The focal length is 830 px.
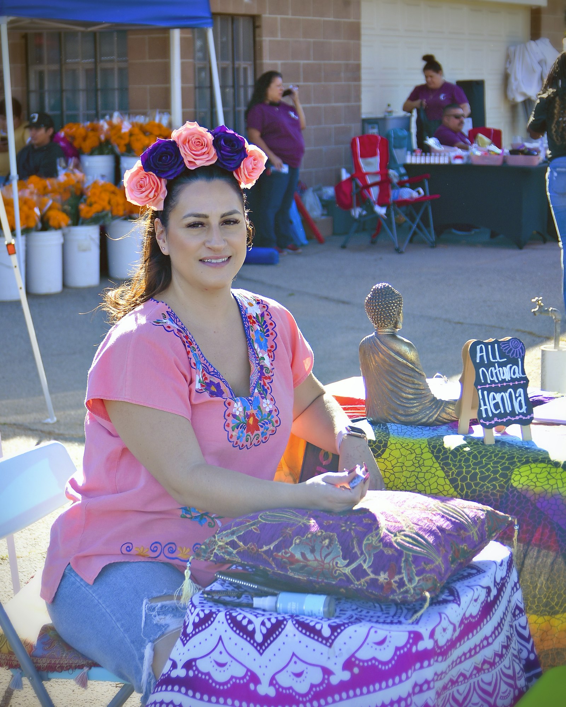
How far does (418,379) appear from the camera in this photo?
229cm

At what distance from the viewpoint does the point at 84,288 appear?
7.77 m

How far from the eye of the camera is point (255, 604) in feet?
4.65

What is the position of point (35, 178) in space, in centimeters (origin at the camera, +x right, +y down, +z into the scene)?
(-217, -154, 730)

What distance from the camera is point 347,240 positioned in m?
9.56

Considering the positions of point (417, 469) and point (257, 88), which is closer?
point (417, 469)

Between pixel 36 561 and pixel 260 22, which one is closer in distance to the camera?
pixel 36 561

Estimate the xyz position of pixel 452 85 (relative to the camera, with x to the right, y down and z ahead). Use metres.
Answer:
(2.15, -3.41, 10.55)

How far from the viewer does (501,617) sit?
1.54m

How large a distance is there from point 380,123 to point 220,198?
988 cm

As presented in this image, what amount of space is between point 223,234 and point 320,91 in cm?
948

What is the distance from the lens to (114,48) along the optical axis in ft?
31.1

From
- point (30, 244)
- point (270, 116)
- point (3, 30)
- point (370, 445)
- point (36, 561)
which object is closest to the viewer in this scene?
point (370, 445)

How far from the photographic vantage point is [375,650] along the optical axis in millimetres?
1329

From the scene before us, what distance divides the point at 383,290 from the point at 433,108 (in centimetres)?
887

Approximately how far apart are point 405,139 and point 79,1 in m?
6.04

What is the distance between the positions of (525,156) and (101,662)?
313 inches

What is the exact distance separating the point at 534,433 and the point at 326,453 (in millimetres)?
547

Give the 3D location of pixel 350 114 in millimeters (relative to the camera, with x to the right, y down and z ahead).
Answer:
(921, -3272, 11375)

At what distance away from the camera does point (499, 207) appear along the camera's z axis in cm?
895

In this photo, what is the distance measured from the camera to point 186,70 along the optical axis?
925 cm

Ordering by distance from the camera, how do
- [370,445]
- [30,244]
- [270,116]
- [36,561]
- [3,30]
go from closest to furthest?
[370,445], [36,561], [3,30], [30,244], [270,116]

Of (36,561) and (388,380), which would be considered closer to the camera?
(388,380)
